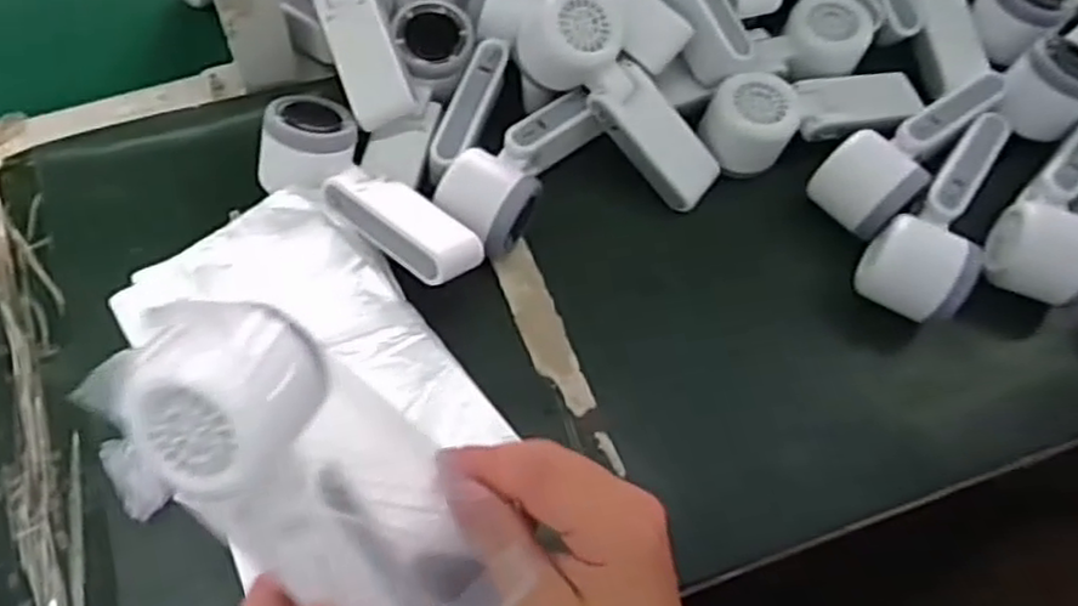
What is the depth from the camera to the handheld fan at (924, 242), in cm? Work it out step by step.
Edge pixels: (1007, 121), (859, 295)
Actual span across the view ≈ 15.1 cm
Apparent span = √((1007 − 859)² + (295 − 121)²) = 228 px
Focal length ≈ 860 px
Distance = focal length × actual span ÷ apparent span = 860 × 15.1 ÷ 228 = 57.0 cm
